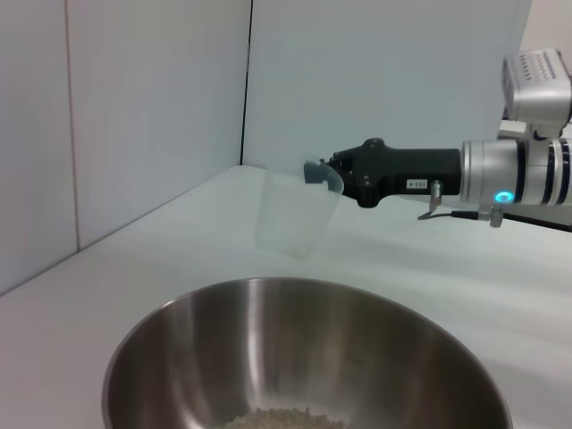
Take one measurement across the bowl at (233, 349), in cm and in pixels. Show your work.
Actual size ≈ 21.6 cm
Opposite edges: (115, 353), (470, 353)
Size in pixels = 470 - 115 = 355 px
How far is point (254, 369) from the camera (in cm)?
39.7
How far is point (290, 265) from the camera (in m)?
0.618
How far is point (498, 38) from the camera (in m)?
0.752
